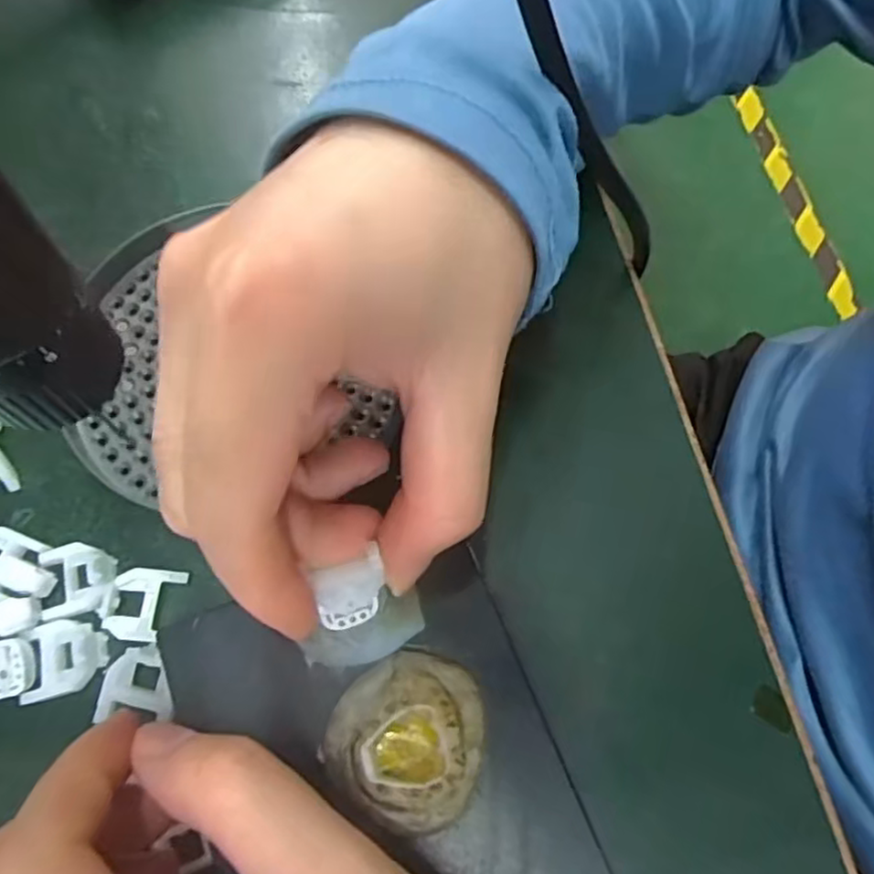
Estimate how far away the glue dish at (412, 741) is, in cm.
17.8
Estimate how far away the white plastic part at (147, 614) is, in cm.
21.0
